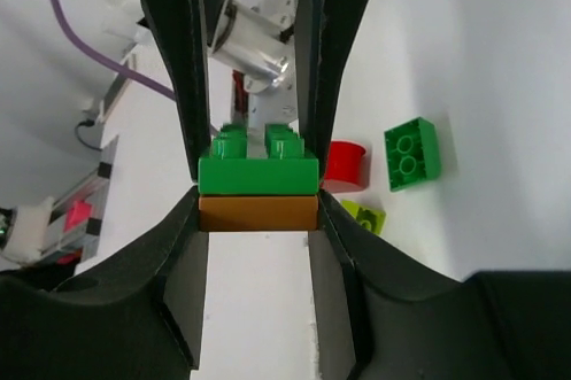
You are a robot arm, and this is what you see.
Can you estimate how wide the green brick at (x=411, y=145) actually is? Tell me briefly.
Answer:
36 millimetres wide.
The green brick at (x=411, y=145) is how far from the camera? Tell me briefly.
Answer:
Approximately 313 millimetres.
